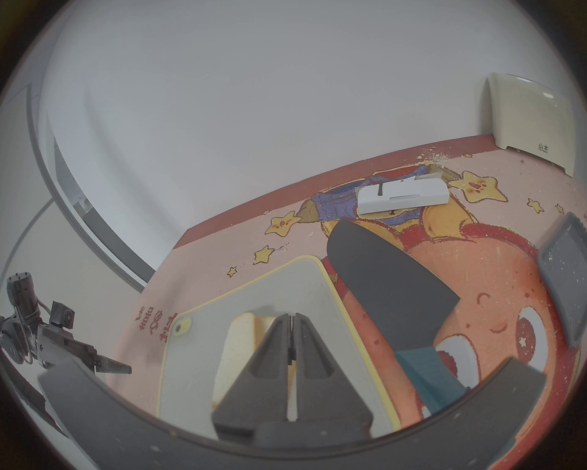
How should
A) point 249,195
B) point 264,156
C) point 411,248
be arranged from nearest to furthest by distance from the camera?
point 411,248, point 264,156, point 249,195

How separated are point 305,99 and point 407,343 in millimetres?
392

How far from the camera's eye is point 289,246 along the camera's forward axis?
22.0cm

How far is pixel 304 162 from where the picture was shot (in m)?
0.35

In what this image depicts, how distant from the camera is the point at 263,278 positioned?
19.3cm

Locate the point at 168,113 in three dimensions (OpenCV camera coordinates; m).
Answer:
(-0.332, -0.325, 0.282)

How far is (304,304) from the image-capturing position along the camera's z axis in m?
0.14

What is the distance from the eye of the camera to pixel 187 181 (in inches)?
16.86

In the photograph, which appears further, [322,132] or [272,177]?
[272,177]

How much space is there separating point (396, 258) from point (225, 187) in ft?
1.47

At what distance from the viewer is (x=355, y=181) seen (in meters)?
0.27

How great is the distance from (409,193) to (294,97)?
11.13 inches

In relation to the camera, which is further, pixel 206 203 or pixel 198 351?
pixel 206 203

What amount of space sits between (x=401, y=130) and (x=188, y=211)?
0.68 m

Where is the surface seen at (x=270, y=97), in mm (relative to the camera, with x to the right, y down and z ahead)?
(-47, -284, 260)

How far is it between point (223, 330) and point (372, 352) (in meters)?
0.15

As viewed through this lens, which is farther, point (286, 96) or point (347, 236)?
point (286, 96)

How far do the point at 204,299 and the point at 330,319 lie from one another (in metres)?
0.20

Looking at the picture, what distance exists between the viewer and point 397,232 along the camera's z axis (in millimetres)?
154

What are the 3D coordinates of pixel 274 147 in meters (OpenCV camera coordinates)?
(-0.044, -0.204, 0.336)

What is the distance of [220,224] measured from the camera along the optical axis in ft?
1.37

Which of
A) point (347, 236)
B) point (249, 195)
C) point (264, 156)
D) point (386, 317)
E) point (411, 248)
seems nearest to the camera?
point (386, 317)

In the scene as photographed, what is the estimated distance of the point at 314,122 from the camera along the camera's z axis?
0.28 m
